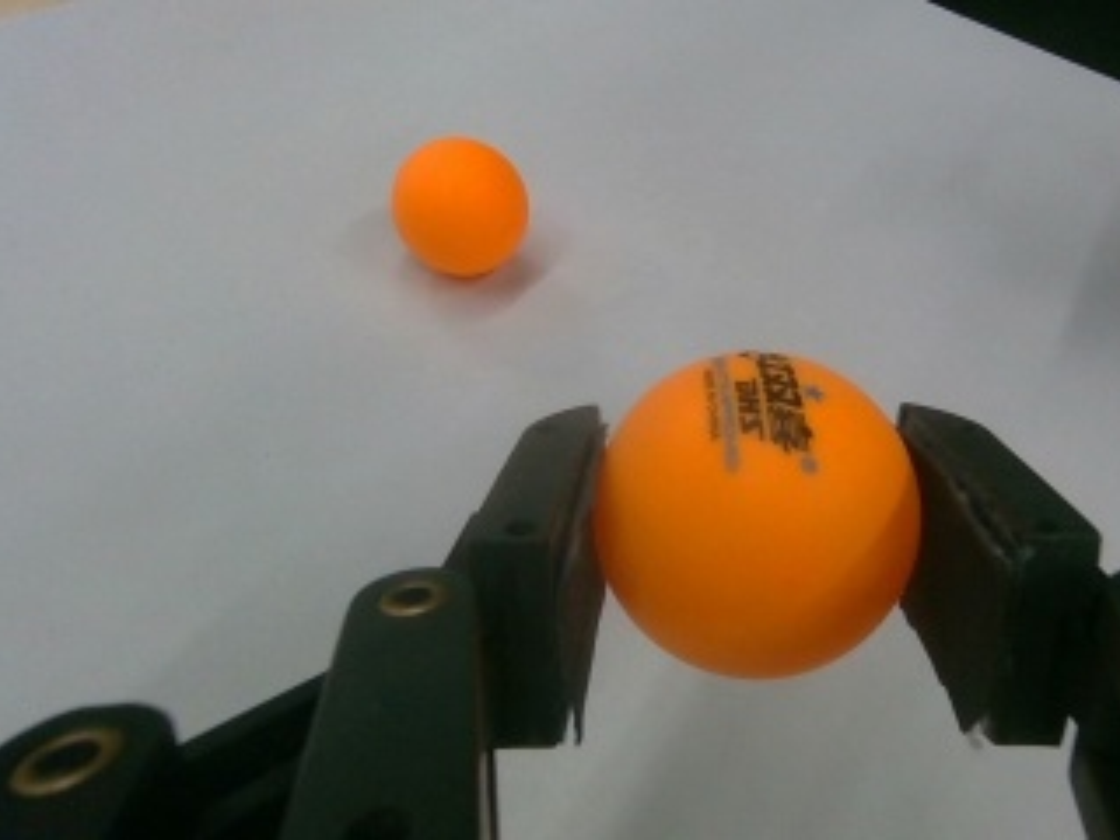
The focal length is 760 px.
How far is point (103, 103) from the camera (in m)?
0.26
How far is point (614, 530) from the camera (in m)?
0.08
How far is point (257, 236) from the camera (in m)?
0.24
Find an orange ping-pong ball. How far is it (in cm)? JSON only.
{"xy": [761, 502], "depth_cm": 6.7}
